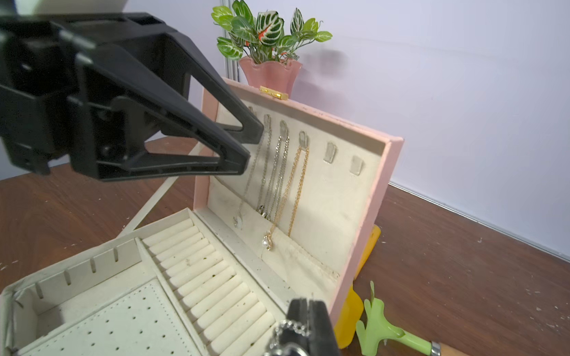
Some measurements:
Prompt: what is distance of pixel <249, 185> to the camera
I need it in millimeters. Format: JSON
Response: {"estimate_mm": 276}

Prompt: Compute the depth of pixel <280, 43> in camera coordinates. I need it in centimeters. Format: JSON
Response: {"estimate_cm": 46.9}

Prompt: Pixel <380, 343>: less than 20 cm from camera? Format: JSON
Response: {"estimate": false}

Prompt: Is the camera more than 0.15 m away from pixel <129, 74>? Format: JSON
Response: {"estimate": false}

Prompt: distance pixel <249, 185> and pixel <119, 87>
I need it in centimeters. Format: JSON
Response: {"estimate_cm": 17.0}

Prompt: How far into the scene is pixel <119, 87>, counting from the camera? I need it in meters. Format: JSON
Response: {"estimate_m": 0.119}

